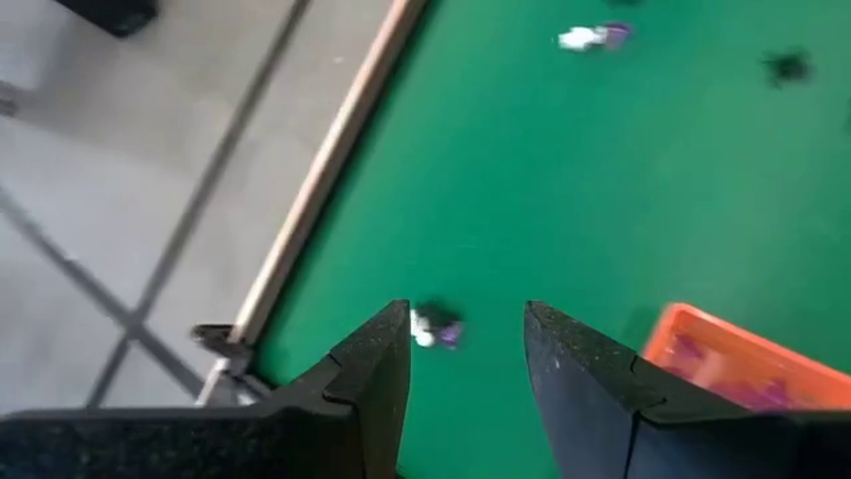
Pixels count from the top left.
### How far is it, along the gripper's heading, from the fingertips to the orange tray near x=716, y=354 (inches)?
6.7 in.

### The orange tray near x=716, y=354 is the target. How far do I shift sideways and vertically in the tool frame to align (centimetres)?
19.8 cm right, then 12.7 cm down.

